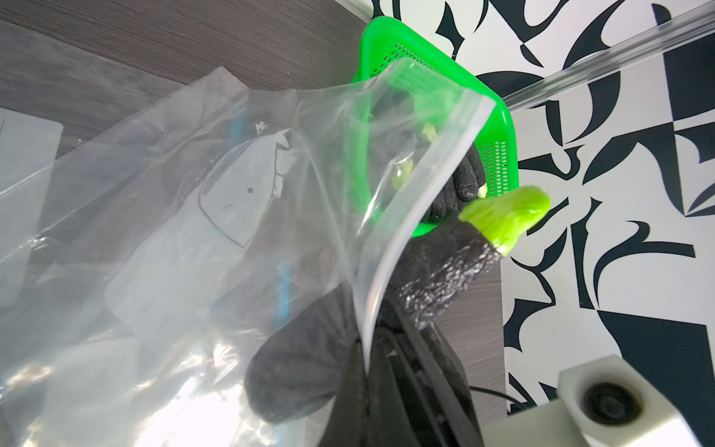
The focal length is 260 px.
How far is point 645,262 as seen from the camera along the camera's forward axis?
0.47 metres

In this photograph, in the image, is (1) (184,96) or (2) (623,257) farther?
(2) (623,257)

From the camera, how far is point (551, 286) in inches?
22.85

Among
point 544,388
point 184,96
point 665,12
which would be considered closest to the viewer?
point 184,96

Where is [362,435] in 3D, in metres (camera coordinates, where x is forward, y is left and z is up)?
(0.063, -0.001, -0.046)

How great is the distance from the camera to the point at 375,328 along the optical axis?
98mm

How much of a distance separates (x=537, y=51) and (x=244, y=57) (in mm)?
573

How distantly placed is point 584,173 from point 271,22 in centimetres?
65.3

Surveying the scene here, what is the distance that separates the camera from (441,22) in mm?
471

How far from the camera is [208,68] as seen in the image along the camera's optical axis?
0.951ft

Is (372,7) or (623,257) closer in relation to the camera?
(372,7)

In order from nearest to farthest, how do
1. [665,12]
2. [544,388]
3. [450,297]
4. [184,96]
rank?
[450,297] < [184,96] < [665,12] < [544,388]

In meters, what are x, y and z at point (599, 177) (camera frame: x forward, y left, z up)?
(0.528, -0.502, 0.090)

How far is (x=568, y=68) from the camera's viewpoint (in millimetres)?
560

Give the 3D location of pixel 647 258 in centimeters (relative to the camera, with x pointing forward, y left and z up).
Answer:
(46.6, -52.6, -5.9)

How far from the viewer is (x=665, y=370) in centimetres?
44.1

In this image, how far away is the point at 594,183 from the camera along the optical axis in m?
0.53

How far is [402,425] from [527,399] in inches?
28.80

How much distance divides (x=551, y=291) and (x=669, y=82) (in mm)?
426

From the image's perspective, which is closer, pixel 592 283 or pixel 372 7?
pixel 372 7

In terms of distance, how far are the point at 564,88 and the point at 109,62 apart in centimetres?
80.1

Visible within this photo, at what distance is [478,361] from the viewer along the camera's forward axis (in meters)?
0.54

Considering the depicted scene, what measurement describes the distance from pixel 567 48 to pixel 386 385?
2.349 ft
